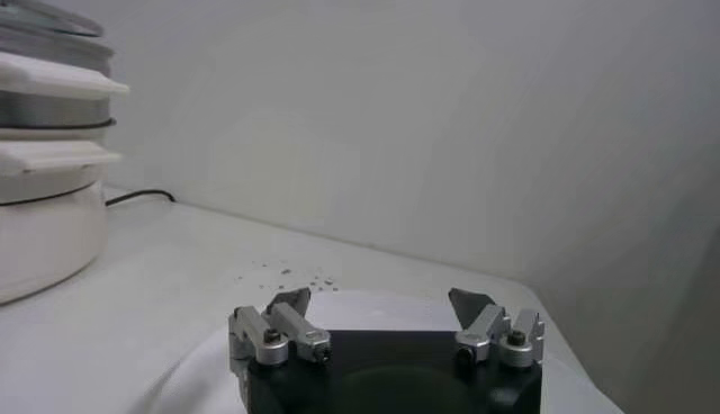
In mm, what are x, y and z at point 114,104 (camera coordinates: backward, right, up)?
(-625, -428, 179)

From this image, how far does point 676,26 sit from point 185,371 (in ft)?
2.114

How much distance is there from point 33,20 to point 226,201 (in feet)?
1.234

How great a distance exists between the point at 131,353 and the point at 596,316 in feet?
1.986

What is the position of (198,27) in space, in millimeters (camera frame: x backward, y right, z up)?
(-570, -258, 282)

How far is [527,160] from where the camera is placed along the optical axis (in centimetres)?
52.2

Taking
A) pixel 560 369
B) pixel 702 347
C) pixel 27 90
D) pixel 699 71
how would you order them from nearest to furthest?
pixel 27 90, pixel 560 369, pixel 699 71, pixel 702 347

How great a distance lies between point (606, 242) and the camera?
53.0cm

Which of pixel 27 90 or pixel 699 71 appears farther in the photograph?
pixel 699 71

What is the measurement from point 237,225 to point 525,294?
0.451 m

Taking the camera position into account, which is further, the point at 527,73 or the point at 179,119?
the point at 179,119

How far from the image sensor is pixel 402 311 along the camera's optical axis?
391mm

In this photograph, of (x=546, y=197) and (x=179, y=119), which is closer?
(x=546, y=197)

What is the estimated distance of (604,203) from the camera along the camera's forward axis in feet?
1.697

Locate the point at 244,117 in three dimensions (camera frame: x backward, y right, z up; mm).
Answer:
(-587, -191, 145)

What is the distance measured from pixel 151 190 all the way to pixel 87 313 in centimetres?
35.5

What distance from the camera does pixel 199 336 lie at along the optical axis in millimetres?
311

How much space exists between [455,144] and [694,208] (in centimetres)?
33.5

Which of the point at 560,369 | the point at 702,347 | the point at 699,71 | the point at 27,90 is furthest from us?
the point at 702,347

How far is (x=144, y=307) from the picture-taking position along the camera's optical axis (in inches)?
13.18

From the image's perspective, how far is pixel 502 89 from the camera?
0.507 metres

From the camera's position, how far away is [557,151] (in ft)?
1.681

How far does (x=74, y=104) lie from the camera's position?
0.306 metres
